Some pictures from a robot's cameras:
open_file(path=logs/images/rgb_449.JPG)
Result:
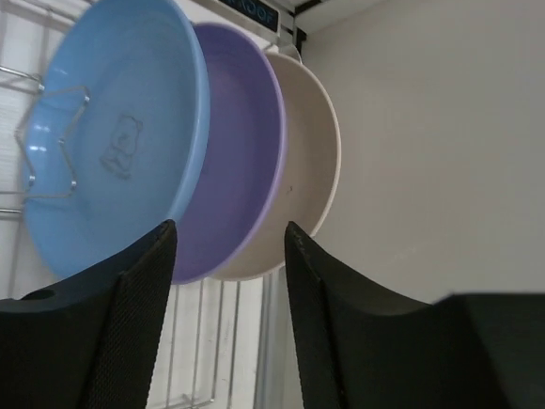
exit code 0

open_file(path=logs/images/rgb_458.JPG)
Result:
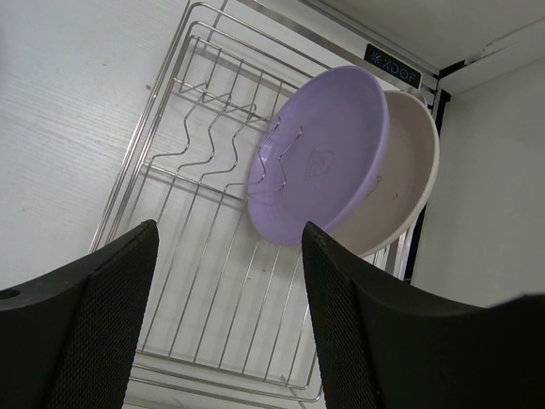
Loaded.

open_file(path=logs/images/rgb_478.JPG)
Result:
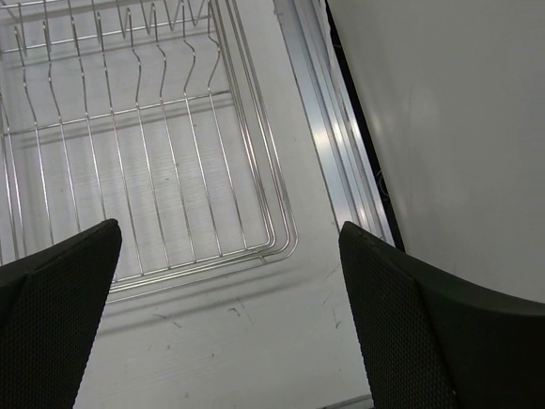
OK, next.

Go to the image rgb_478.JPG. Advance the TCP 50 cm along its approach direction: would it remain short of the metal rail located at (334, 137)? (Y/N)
N
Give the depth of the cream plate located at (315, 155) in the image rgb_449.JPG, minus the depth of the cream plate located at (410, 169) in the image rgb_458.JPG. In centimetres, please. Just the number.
-7.3
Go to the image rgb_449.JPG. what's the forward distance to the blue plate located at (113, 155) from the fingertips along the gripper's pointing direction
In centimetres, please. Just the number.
9.9
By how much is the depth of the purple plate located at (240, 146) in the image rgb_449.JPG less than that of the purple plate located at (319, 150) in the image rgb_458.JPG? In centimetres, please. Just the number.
13.2
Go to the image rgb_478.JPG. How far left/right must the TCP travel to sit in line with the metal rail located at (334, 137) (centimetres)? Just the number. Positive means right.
12.4
